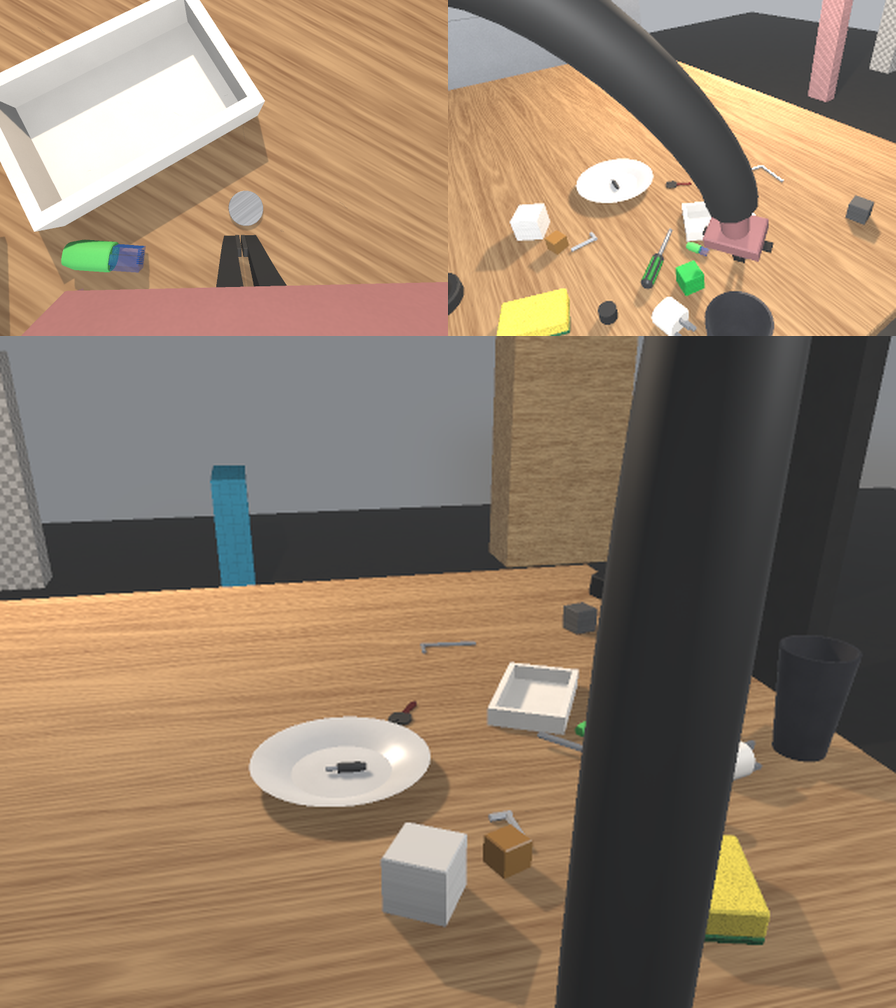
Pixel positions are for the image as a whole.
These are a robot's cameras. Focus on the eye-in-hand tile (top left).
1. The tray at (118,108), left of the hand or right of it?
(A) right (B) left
B
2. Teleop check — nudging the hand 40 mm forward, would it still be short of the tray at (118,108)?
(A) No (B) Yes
A
